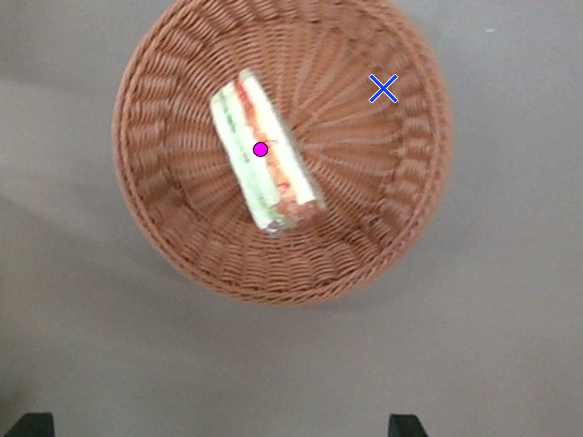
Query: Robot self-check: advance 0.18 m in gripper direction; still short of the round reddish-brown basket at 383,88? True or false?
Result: true
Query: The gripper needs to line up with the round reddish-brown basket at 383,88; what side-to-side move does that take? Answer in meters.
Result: 0.118 m right
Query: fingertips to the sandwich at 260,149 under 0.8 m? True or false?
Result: true
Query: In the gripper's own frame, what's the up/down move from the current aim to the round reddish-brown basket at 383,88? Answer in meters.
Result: 0.131 m up
